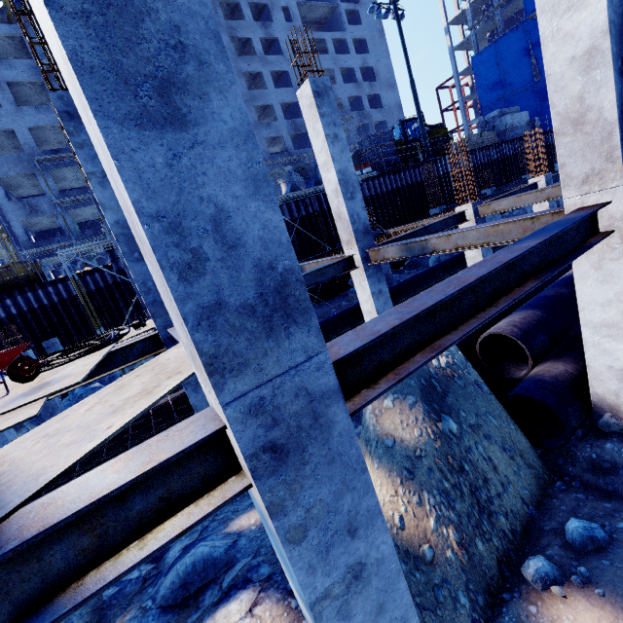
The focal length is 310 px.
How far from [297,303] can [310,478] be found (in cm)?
93

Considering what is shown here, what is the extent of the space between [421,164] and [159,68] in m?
24.8

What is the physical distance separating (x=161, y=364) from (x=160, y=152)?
2403mm

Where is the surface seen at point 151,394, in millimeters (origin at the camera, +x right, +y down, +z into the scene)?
(-1185, 616, 2305)

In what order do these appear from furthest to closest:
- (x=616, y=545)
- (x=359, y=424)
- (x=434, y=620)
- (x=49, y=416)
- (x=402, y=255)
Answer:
(x=49, y=416), (x=359, y=424), (x=402, y=255), (x=616, y=545), (x=434, y=620)

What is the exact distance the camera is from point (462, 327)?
2.58m

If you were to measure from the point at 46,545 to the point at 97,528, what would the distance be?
182 millimetres

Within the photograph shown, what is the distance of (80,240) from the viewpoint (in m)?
30.5

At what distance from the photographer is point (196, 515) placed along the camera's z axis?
5.00ft

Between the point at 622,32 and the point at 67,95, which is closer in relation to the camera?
the point at 622,32

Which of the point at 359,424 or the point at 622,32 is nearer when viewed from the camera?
the point at 622,32

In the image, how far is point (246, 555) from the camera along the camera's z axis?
17.8 ft

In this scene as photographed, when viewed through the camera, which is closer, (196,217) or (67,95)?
(196,217)

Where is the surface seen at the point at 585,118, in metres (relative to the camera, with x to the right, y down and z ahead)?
(3.24, -2.28, 3.68)

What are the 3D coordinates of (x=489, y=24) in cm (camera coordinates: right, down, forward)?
(2771, -4472, 4859)

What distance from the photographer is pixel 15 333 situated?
40.5 ft

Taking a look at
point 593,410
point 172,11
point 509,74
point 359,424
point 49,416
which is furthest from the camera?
point 509,74

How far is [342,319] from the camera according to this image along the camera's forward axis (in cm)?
1072

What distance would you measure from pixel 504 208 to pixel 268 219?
10.7m

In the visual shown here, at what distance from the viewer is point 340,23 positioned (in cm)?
4741

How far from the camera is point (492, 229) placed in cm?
535

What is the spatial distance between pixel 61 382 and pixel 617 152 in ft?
22.9

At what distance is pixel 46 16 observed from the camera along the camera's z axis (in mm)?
1144
